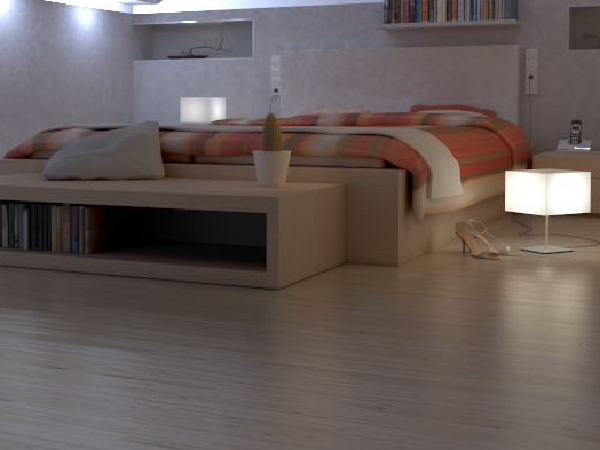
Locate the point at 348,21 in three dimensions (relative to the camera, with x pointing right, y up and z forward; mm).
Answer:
(339, 1415, 7002)

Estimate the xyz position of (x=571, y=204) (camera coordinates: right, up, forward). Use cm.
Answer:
(110, 9, 421)

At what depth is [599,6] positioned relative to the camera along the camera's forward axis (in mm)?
6518

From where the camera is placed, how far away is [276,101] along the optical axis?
728 centimetres

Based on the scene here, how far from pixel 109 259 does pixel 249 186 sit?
584mm

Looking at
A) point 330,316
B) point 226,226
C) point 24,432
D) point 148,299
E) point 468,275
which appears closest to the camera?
point 24,432

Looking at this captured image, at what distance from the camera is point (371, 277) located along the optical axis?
3618 millimetres

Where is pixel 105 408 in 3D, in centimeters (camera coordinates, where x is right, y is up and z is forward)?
(-39, -37, 205)

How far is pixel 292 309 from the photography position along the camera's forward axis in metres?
3.04

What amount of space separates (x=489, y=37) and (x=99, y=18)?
2772 mm

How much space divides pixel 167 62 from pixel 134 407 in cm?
579

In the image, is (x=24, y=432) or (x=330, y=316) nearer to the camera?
(x=24, y=432)

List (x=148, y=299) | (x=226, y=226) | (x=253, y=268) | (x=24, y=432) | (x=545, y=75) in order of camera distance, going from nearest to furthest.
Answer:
(x=24, y=432)
(x=148, y=299)
(x=253, y=268)
(x=226, y=226)
(x=545, y=75)

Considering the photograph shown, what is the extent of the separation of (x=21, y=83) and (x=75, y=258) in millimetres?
3148

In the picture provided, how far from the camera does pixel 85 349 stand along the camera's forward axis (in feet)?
8.28

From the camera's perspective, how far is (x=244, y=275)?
3.40 metres

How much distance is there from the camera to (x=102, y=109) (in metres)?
7.34

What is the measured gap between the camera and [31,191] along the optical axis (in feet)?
12.2

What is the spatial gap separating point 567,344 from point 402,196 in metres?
1.33

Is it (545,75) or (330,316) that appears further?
(545,75)

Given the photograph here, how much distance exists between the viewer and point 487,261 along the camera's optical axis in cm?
401

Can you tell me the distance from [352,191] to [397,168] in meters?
0.22

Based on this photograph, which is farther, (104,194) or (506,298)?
(104,194)
